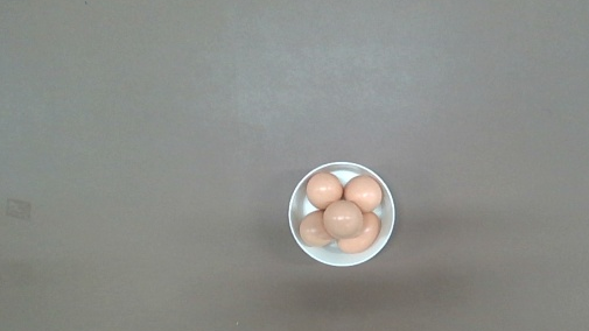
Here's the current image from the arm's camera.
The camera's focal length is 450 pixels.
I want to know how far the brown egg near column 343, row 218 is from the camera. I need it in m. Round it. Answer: 0.49 metres
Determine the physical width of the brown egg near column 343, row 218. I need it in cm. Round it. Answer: 4 centimetres
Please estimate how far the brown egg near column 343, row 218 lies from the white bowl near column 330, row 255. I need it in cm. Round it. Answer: 6 centimetres
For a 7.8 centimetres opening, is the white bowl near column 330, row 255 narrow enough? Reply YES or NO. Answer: NO
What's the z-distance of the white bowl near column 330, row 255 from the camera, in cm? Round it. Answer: 52 centimetres
